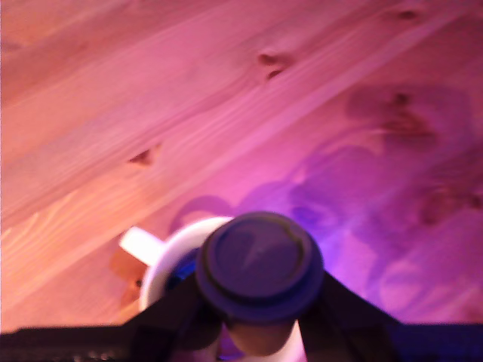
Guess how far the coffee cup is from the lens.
173 mm.
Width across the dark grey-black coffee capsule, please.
31 mm.
